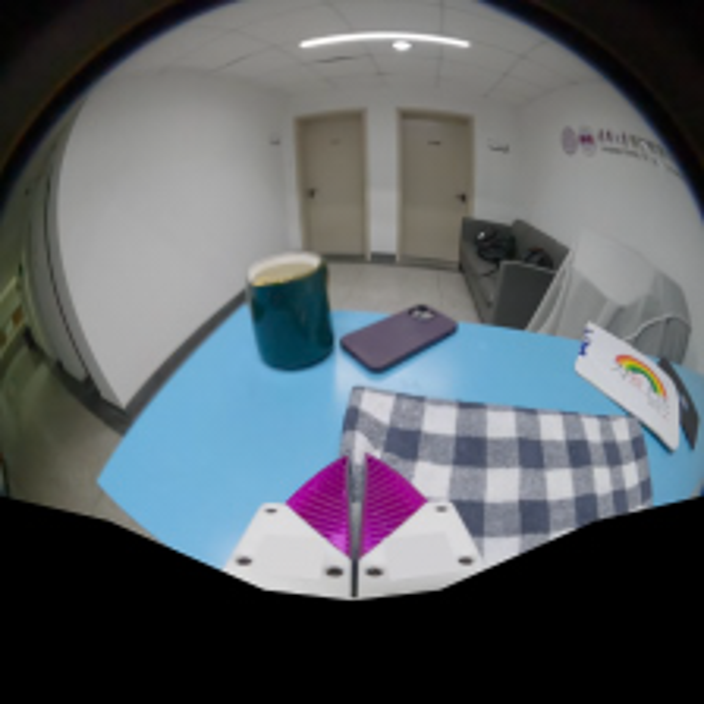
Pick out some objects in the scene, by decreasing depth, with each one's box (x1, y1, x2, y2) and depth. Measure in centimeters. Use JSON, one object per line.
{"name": "beige door", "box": [299, 113, 368, 255], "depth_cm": 292.9}
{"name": "beige door", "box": [399, 113, 471, 264], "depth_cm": 267.0}
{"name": "black bag", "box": [475, 229, 515, 267], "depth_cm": 224.2}
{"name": "black bag", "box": [525, 248, 553, 270], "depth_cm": 173.9}
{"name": "gray sofa", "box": [459, 217, 569, 330], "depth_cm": 149.7}
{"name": "purple smartphone", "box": [339, 305, 456, 371], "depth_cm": 35.6}
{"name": "dark green mug", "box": [248, 251, 333, 371], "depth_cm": 27.9}
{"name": "checkered cloth", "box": [343, 387, 651, 566], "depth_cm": 18.2}

